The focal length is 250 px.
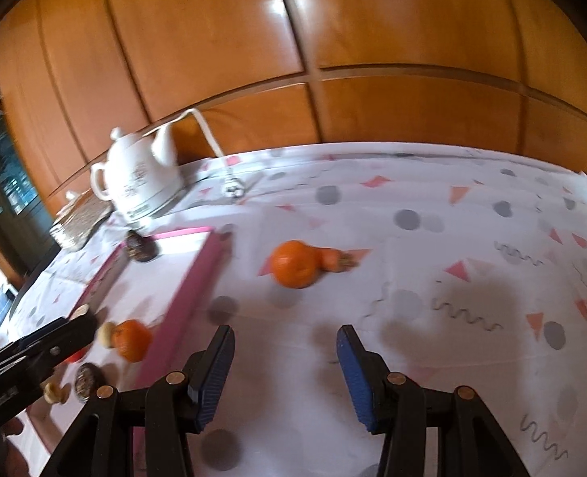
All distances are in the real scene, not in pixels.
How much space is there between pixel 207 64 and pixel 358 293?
0.459 meters

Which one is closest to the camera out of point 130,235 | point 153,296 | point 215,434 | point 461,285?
point 215,434

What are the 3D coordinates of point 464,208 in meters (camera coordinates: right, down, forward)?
(0.204, -0.041, 0.246)

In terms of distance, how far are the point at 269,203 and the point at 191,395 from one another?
273 mm

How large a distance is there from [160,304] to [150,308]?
1.4 centimetres

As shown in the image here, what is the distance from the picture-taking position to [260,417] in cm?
13.0

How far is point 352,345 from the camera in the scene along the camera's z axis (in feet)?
0.302

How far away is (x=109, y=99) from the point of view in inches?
17.10

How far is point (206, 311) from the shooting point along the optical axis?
209 millimetres

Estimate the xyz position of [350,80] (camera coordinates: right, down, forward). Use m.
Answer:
(0.093, -0.259, 0.339)

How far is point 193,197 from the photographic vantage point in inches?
16.37

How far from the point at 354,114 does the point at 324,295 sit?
31.9cm

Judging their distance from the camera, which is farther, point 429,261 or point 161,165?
point 161,165

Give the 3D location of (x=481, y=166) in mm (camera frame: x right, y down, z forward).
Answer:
(303, -125, 304)

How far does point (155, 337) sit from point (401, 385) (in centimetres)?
17.2

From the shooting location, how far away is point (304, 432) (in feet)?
0.388

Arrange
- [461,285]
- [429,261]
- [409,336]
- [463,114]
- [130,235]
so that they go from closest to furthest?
[409,336]
[461,285]
[429,261]
[130,235]
[463,114]

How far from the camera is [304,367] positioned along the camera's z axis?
156mm

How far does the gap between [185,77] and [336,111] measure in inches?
11.85

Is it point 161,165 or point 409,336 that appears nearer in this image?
point 409,336

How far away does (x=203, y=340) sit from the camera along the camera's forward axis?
18.4cm

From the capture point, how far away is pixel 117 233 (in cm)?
41.6
